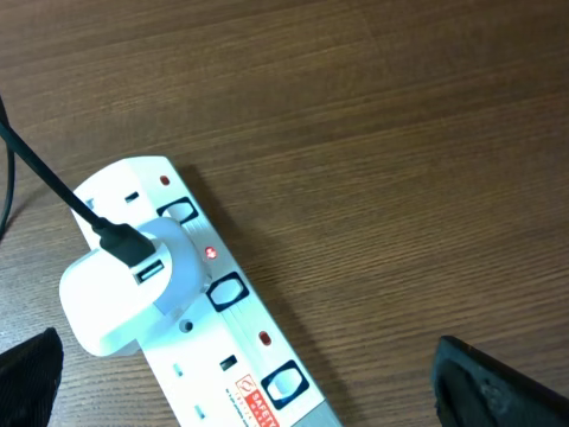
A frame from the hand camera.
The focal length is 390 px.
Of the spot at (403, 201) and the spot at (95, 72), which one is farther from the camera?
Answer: The farther one is the spot at (95, 72).
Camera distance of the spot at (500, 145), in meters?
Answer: It's 0.250 m away.
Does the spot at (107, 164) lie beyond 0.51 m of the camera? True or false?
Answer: False
